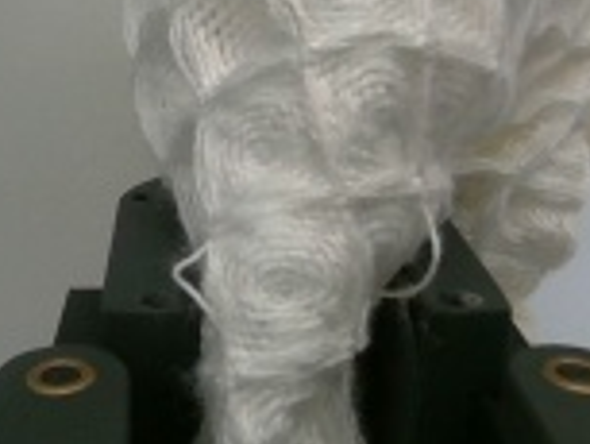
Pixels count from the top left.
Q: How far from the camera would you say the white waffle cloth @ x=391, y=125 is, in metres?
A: It's about 0.076 metres away.
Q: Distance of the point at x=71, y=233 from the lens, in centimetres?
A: About 13.4 centimetres.
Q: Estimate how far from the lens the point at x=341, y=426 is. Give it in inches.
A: About 3.1 inches from the camera.
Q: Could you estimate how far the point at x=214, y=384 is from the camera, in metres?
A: Roughly 0.078 metres.
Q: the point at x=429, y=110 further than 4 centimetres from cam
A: Yes
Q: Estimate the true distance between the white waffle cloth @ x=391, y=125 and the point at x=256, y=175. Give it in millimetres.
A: They're about 13 millimetres apart.
